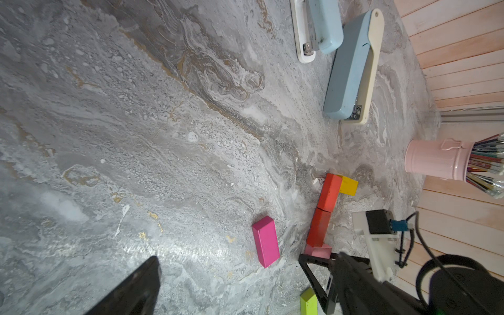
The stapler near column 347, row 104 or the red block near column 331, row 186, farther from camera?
red block
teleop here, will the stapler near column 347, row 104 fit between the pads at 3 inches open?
Yes.
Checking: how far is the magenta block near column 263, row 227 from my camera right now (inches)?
9
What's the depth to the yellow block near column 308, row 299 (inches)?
12
